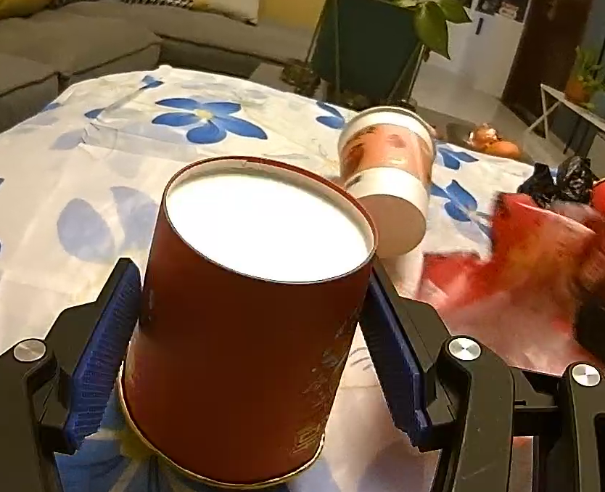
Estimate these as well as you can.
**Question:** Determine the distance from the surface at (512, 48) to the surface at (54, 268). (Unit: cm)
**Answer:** That's roughly 464.4 cm.

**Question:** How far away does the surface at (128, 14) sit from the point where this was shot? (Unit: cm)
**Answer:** I'd estimate 143.7 cm.

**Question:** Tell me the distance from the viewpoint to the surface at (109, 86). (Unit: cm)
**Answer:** 36.3 cm from the camera.

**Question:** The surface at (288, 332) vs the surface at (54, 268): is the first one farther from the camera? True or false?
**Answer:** false

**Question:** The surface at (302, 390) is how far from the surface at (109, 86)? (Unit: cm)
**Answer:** 36.5 cm

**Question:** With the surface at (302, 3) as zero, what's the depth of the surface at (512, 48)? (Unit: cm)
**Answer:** Estimated 192.1 cm.

